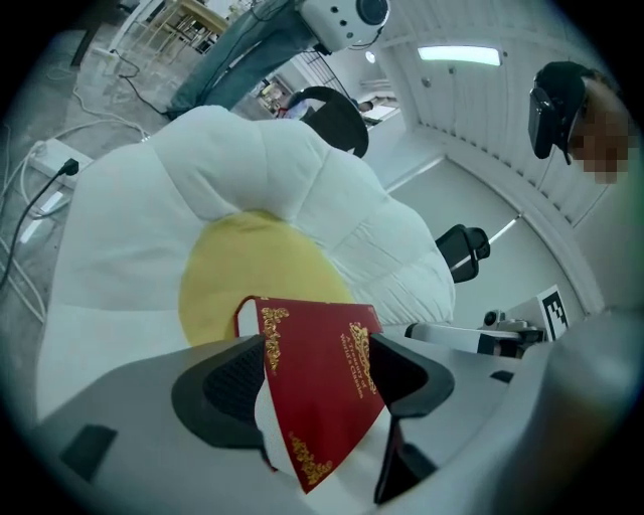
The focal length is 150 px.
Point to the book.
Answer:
(322,403)

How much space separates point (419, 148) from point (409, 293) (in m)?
3.602

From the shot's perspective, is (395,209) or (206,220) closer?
(206,220)

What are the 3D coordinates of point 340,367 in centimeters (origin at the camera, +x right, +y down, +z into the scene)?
(2.1, 12.1, 14.5)

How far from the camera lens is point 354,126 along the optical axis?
2.035ft

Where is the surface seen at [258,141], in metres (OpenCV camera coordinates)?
(-0.116, -0.215, 0.230)

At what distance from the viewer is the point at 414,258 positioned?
1.414ft

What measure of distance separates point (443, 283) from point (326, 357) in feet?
1.483

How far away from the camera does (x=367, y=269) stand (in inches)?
16.61

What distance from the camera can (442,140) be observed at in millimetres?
2155

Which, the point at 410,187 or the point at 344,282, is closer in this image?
the point at 344,282

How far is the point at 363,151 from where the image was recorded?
0.777m

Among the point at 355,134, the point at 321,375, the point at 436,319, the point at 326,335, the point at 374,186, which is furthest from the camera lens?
the point at 355,134

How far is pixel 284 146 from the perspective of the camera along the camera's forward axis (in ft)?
0.883

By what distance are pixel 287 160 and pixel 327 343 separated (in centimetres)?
32.7

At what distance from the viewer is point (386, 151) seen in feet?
9.441

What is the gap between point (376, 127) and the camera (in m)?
3.385

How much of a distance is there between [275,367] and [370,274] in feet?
1.216
